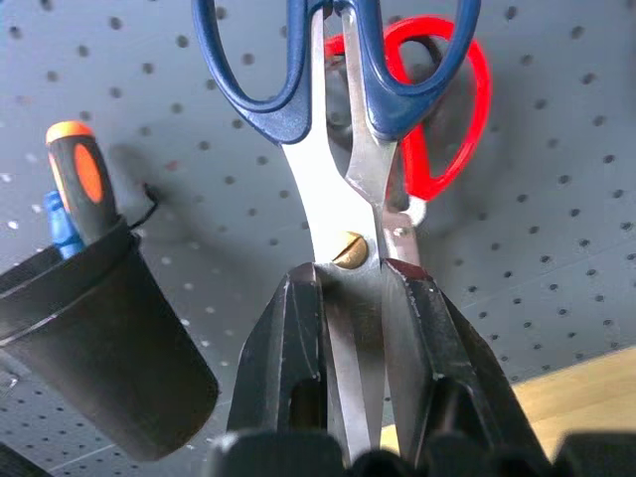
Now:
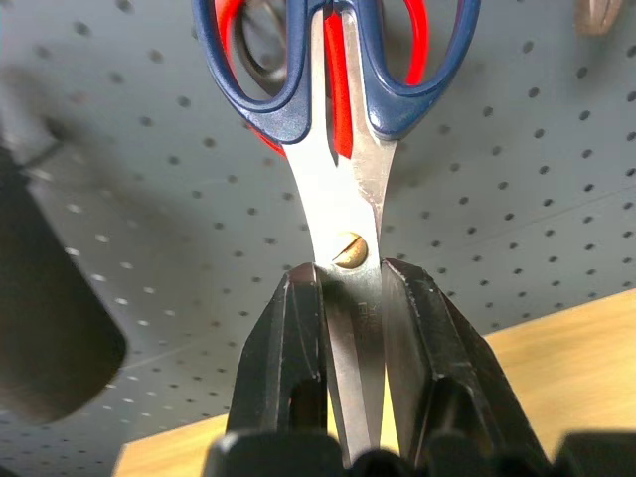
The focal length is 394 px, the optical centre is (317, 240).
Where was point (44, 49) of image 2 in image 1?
[145, 128]
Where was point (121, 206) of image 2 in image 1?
[206, 256]
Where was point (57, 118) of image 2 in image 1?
[154, 184]
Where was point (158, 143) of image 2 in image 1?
[239, 198]
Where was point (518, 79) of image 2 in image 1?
[576, 110]
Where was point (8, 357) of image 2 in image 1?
[124, 397]
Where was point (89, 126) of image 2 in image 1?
[181, 188]
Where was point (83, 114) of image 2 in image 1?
[176, 179]
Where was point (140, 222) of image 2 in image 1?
[223, 269]
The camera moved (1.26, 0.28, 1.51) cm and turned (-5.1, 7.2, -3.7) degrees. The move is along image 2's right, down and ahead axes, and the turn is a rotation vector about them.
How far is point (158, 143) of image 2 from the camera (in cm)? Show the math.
In image 1: (239, 198)
Lens distortion: small
Without the rotation = (239, 198) rotated by (5.1, -7.2, 3.7) degrees = (189, 153)
Parallax in x = 189 - 158 = 31 px
Pixels from centre = 189 - 317 = -128 px
Depth = (focal length · move right - pixels from centre · move ahead) / parallax = (394 · 1.26 - (-128) · 1.51) / 31 = (496.44 - (-193.28)) / 31 = 689.72 / 31 = 22.2 cm
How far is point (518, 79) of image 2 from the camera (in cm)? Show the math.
In image 1: (576, 110)
Lens distortion: small
Without the rotation = (576, 110) rotated by (5.1, -7.2, 3.7) degrees = (525, 96)
Parallax in y = 96 - 79 = 17 px
Pixels from centre = 96 - 240 = -144 px
Depth = (focal length · move down - pixels from centre · move ahead) / parallax = (394 · 0.28 - (-144) · 1.51) / 17 = (110.32 - (-217.44)) / 17 = 327.76 / 17 = 19.3 cm
